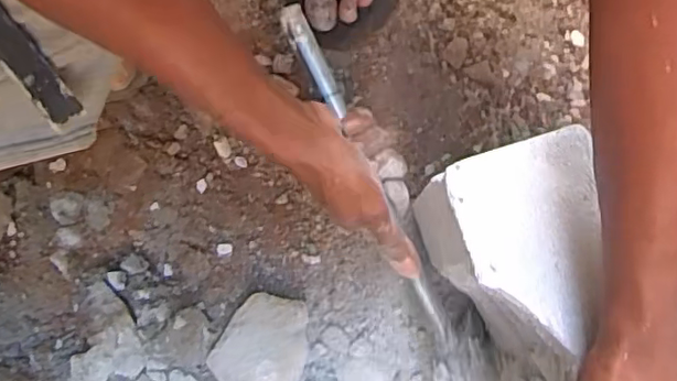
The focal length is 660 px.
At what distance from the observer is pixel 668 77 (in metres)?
0.28

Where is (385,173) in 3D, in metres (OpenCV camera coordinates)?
(0.036, -0.013, 0.511)

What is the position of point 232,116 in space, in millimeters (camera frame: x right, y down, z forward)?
(-69, -48, 426)

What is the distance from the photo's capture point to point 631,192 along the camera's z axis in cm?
32.2

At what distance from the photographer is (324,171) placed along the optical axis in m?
0.46

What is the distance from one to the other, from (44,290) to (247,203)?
0.695 ft

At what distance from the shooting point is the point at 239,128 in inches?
17.07

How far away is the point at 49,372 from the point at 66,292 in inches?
2.99

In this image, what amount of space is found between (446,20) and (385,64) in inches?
2.80

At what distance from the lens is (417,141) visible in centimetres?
63.1

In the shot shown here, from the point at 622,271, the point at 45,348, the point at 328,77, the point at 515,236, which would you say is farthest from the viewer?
the point at 45,348

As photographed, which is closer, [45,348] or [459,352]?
[459,352]

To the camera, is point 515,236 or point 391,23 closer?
point 515,236

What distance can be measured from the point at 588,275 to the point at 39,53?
36.0cm

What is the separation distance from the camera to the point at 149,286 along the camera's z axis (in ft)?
2.07

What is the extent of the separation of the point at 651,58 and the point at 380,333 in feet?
1.22

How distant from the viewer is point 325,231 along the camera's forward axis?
0.62 metres

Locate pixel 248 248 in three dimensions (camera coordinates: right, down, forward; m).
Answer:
(-0.087, 0.056, 0.636)

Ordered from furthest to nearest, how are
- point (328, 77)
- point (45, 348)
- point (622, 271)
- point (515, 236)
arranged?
point (45, 348), point (328, 77), point (515, 236), point (622, 271)

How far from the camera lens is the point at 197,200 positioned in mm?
654

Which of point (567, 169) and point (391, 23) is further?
point (391, 23)

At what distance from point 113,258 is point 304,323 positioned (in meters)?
0.20

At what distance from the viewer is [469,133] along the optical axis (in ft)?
2.05
